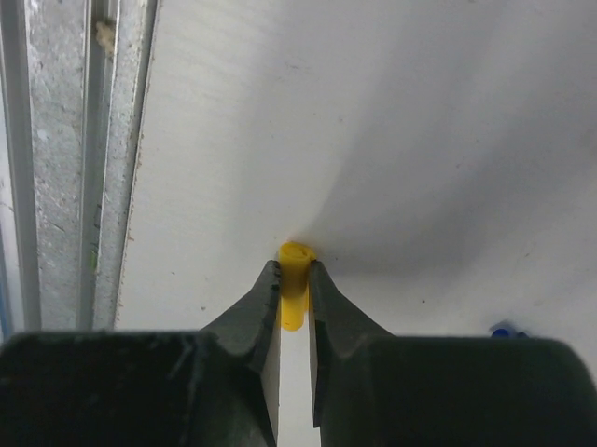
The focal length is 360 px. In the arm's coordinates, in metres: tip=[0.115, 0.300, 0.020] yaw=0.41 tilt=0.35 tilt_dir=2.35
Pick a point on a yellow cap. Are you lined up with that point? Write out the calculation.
Yellow cap: at (295, 256)
Where the gripper would land: (297, 264)
Gap right in the image ≈ 0.000 m
Gap up in the image ≈ 0.010 m
Image right, in the arm's axes = (cos(yaw), sin(yaw)) = (cos(0.41), sin(0.41)) = (0.917, 0.399)
Image up, in the arm's axes = (-sin(yaw), cos(yaw)) = (-0.399, 0.917)
Move = gap right × image right + gap up × image up = 0.000 × (0.917, 0.399) + 0.010 × (-0.399, 0.917) = (-0.004, 0.009) m
New position = tip + move = (0.115, 0.300) + (-0.004, 0.009) = (0.111, 0.309) m
Length of the move = √((-0.004)² + 0.009²) = 0.010 m
Lined up (within 0.02 m)? 0.010 < 0.02, so yes
